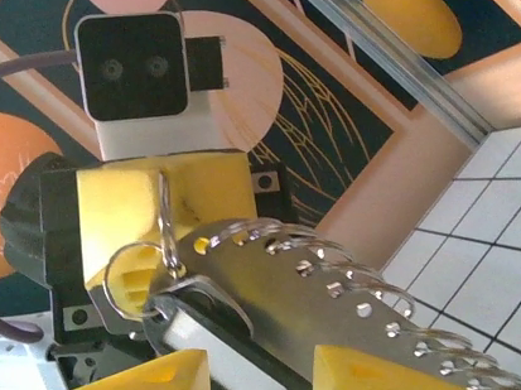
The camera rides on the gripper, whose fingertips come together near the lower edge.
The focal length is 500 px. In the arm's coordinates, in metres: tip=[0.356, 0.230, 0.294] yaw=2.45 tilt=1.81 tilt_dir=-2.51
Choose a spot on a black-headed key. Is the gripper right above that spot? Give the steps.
Black-headed key: pixel (226, 348)
Where the gripper would land: below the image
Offset right in the image ≈ -0.010 m
Offset up in the image ≈ 0.023 m
Image right, in the arm's axes = (cos(yaw), sin(yaw)) = (cos(2.45), sin(2.45)) = (-0.770, 0.638)
Image up, in the arm's axes = (-sin(yaw), cos(yaw)) = (-0.638, -0.770)
Move = offset right × image right + offset up × image up = -0.010 × (-0.770, 0.638) + 0.023 × (-0.638, -0.770) = (-0.007, -0.024) m
Goal = tip + move = (0.356, 0.230) + (-0.007, -0.024) = (0.349, 0.206) m
Distance to move = √((-0.007)² + (-0.024)²) = 0.025 m
Lined up (within 0.02 m)? 0.025 ≥ 0.02, so no
